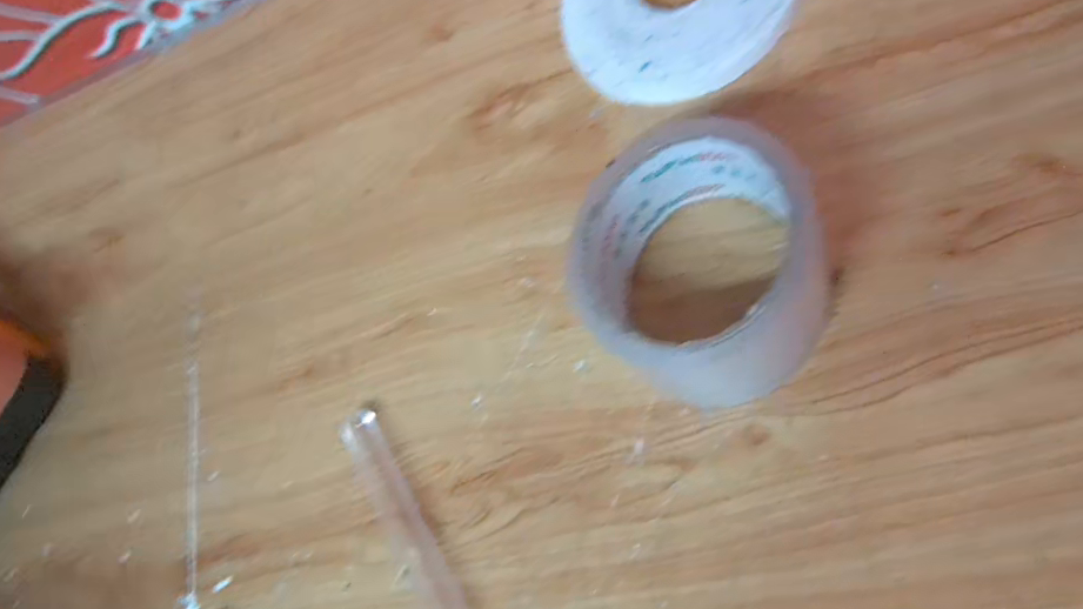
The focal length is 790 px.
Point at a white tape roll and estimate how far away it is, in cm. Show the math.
Pixel: (697, 161)
Opposite edges: (603, 172), (814, 345)
Size in pixels = √((814 − 603)² + (345 − 172)²) = 273 px
True size ≈ 10.2 cm
Distance from the camera = focal length × true size / size in pixels = 790 × 10.2 / 273 = 29.5 cm
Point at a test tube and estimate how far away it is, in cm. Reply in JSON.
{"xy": [360, 435], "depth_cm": 37.4}
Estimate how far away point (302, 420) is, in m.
0.39
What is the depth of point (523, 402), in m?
0.35
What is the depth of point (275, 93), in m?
0.50
